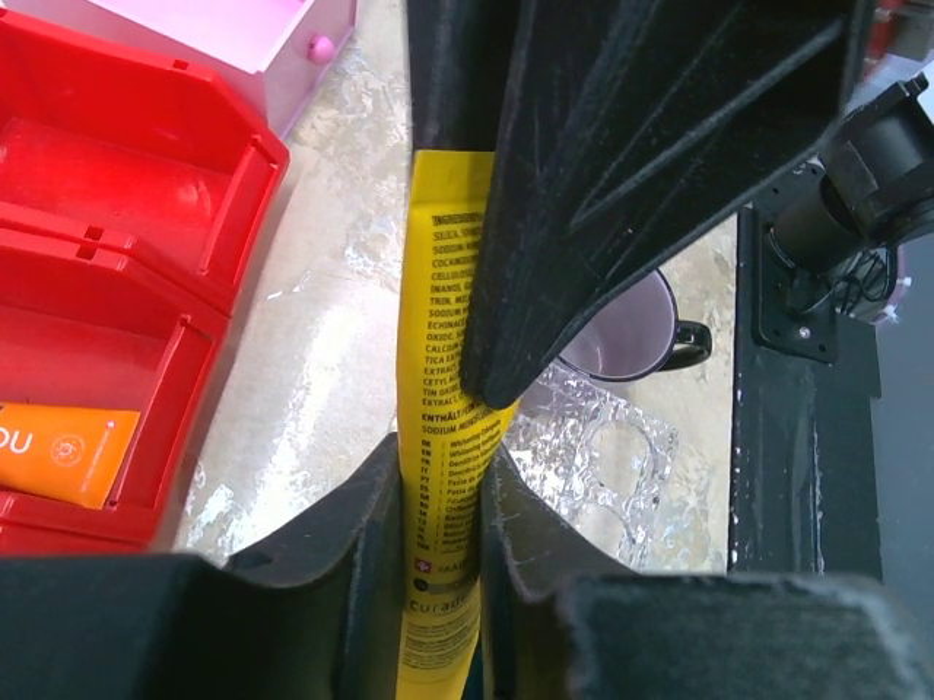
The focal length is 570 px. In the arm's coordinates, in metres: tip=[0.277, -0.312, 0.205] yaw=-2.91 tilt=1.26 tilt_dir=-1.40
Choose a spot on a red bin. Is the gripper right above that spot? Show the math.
Red bin: at (133, 175)
Where the gripper would land: (444, 448)
Gap right in the image ≈ -0.175 m
Gap up in the image ≈ 0.210 m
Image right, in the arm's axes = (cos(yaw), sin(yaw)) = (cos(-2.91), sin(-2.91)) = (-0.973, -0.230)
Image up, in the arm's axes = (-sin(yaw), cos(yaw)) = (0.230, -0.973)
Move = gap right × image right + gap up × image up = -0.175 × (-0.973, -0.230) + 0.210 × (0.230, -0.973) = (0.219, -0.164) m
Target = tip + move = (0.277, -0.312) + (0.219, -0.164) = (0.496, -0.476) m
Length of the move = √(0.219² + (-0.164)²) = 0.274 m
Lined up (within 0.02 m)? 0.274 ≥ 0.02, so no
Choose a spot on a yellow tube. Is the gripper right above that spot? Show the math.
Yellow tube: at (445, 263)
Where the gripper would land: (444, 448)
Gap right in the image ≈ -0.011 m
Gap up in the image ≈ 0.013 m
Image right, in the arm's axes = (cos(yaw), sin(yaw)) = (cos(-2.91), sin(-2.91)) = (-0.973, -0.230)
Image up, in the arm's axes = (-sin(yaw), cos(yaw)) = (0.230, -0.973)
Move = gap right × image right + gap up × image up = -0.011 × (-0.973, -0.230) + 0.013 × (0.230, -0.973) = (0.014, -0.010) m
Target = tip + move = (0.277, -0.312) + (0.014, -0.010) = (0.291, -0.322) m
Length of the move = √(0.014² + (-0.010)²) = 0.017 m
Lined up (within 0.02 m)? 0.017 < 0.02, so yes
